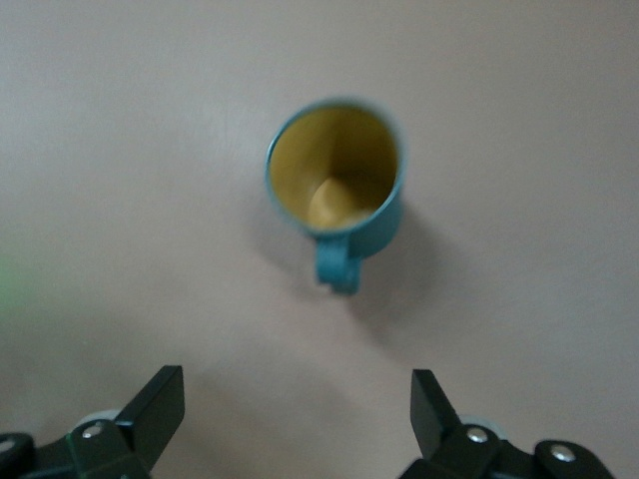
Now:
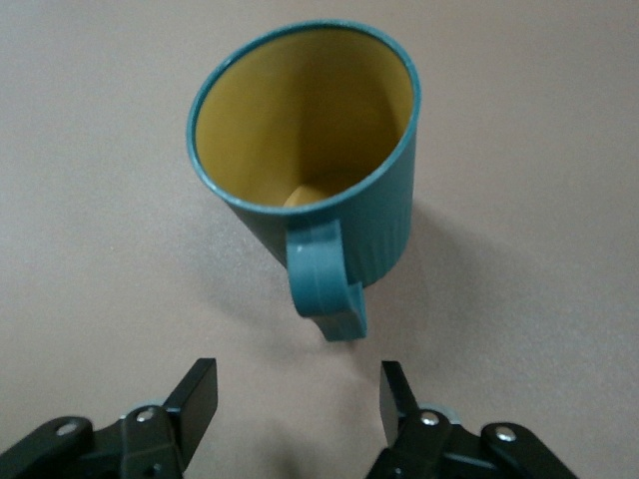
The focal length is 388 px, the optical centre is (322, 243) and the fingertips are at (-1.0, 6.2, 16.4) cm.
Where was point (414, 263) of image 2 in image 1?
[398, 248]
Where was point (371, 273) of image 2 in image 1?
[367, 252]
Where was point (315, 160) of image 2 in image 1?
[340, 166]
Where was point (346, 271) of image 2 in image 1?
[349, 258]
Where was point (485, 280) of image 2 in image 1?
[449, 272]
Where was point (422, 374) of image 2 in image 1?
[390, 319]
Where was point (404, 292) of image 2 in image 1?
[389, 265]
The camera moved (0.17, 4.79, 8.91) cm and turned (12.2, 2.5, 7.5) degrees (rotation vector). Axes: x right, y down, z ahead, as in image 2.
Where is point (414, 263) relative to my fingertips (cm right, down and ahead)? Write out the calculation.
Match in image 1: (398, 248)
Lens distortion: small
Without the rotation = (398, 248) rotated by (-12.2, -2.5, -7.5) degrees = (388, 322)
Shift in y = 322 - 263 = 59 px
Pixels from centre = 322 - 243 = 79 px
Depth = (focal length * move down - pixels from centre * move ahead) / shift = (388 * 4.79 - 79 * 8.91) / 59 = (1858.52 - 703.89) / 59 = 1154.63 / 59 = 19.6 cm
Right of the camera = (x - centre x) * depth / focal length = (414 - 322) * 19.6 / 388 = 4.6 cm
Down from the camera = (y - centre y) * depth / focal length = (263 - 243) * 19.6 / 388 = 1.0 cm
From the fingertips = (right, down, depth) - fingertips = (4.6, 1.0, 19.6) - (-1.0, 6.2, 16.4) = (5.6, -5.2, 3.2) cm
Between the fingers? no
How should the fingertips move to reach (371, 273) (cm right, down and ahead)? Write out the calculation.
Match in image 1: (367, 252)
Lens distortion: small
Without the rotation = (367, 252) rotated by (-12.2, -2.5, -7.5) degrees = (357, 331)
Shift in y = 331 - 273 = 58 px
Pixels from centre = 331 - 243 = 88 px
Depth = (focal length * move down - pixels from centre * move ahead) / shift = (388 * 4.79 - 88 * 8.91) / 58 = (1858.52 - 784.08) / 58 = 1074.44 / 58 = 18.5 cm
Right of the camera = (x - centre x) * depth / focal length = (371 - 322) * 18.5 / 388 = 2.3 cm
Down from the camera = (y - centre y) * depth / focal length = (273 - 243) * 18.5 / 388 = 1.4 cm
From the fingertips = (right, down, depth) - fingertips = (2.3, 1.4, 18.5) - (-1.0, 6.2, 16.4) = (3.3, -4.8, 2.1) cm
Between the fingers? no
